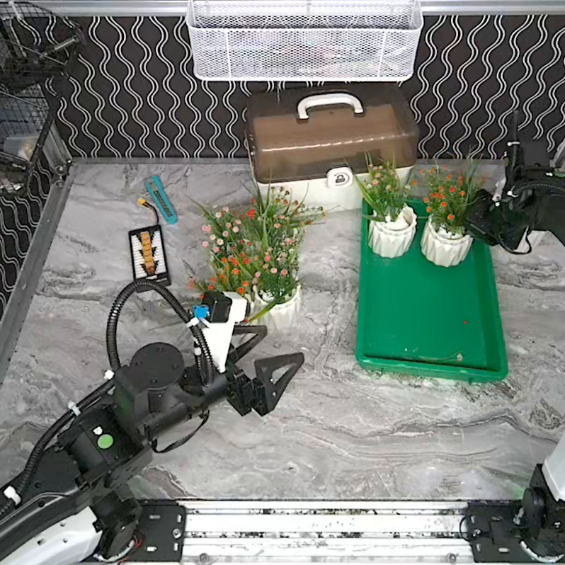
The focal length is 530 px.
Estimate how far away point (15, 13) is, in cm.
93.5
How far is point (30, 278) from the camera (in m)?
1.068
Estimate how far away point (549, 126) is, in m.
1.192
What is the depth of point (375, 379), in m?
0.907
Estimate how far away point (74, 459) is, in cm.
54.6
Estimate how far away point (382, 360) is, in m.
0.866
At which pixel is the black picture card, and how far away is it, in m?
(151, 269), 1.022 m
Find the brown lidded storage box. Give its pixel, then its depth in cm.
(315, 141), 96.8 cm
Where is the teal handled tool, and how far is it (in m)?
(169, 209), 1.129 m
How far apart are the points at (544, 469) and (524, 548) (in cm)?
15.1
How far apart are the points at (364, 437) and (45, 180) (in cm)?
88.7
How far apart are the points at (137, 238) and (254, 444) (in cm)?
46.7
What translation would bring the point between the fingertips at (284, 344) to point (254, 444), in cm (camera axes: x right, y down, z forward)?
-4.7, 18.8, 12.0
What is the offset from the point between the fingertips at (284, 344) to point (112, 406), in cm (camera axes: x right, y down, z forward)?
-20.0, 4.7, -10.2
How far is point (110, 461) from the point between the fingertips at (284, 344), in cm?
25.8
